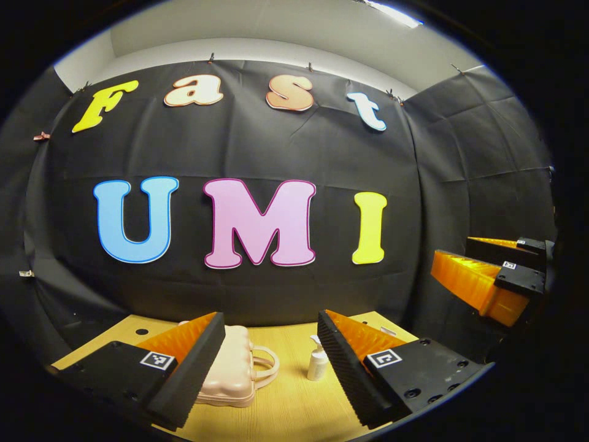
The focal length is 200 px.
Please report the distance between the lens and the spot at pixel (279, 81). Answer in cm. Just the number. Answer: 66.1
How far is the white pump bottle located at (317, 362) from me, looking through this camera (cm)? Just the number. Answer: 33.2
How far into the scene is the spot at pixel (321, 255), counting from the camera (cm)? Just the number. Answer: 67.6
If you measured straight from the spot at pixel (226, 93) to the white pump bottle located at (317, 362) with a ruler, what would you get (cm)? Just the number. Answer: 104.0
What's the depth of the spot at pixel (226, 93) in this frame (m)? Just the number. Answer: 0.605
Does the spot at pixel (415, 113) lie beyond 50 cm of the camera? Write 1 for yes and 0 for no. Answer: 1
